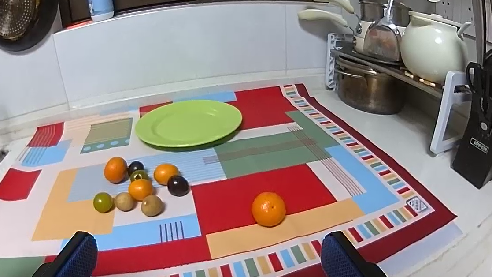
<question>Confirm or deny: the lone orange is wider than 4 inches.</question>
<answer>no</answer>
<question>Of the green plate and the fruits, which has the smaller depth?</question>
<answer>the fruits</answer>
